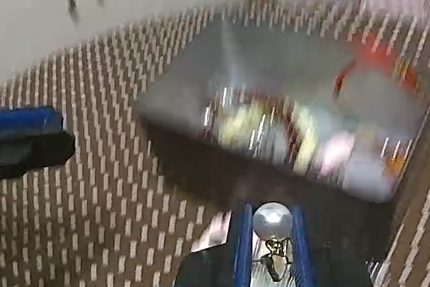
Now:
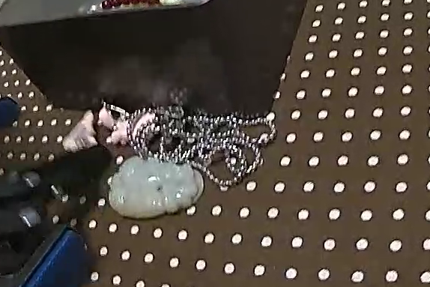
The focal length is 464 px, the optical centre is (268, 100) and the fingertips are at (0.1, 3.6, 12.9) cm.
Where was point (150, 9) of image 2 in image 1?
[321, 178]
